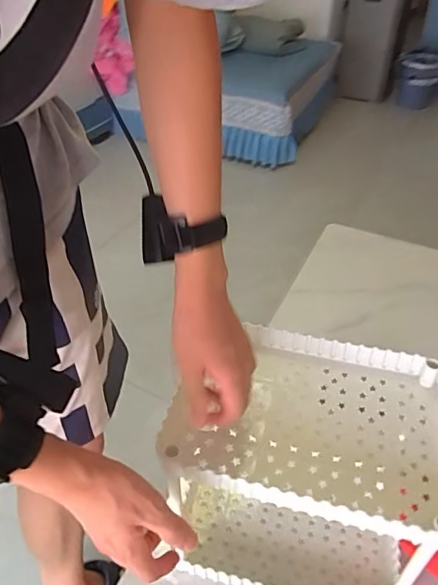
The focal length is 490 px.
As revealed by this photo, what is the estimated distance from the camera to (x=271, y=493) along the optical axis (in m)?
0.452

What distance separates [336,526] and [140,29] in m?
0.649

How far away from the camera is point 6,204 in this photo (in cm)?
39.6

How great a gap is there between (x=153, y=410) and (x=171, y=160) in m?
1.122

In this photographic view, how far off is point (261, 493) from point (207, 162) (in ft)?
1.000

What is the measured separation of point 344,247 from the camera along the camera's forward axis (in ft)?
4.102

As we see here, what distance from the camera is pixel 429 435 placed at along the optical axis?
52.0 centimetres

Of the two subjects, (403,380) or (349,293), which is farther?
(349,293)

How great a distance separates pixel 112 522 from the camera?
39.0 centimetres

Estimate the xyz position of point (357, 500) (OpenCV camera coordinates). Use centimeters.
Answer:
(13.2, 19.8, 47.6)

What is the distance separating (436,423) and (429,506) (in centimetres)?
9.0

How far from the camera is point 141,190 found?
67.36 inches

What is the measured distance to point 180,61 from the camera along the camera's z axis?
38.0 centimetres

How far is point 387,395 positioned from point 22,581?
86.2 cm

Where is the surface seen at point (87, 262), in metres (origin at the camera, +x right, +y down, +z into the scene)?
(-0.154, -0.035, 0.569)

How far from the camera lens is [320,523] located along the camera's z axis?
0.689 m

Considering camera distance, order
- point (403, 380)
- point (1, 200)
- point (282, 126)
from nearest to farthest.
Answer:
point (1, 200) → point (403, 380) → point (282, 126)

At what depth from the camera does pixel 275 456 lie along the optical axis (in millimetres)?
507

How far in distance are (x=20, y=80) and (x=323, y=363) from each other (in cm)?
44.7

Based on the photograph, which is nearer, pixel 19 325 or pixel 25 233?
pixel 25 233

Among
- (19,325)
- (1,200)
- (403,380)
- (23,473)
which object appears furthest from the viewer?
(403,380)

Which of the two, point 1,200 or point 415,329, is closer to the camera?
point 1,200

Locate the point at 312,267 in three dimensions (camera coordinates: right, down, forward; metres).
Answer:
(0.229, -0.061, 1.195)
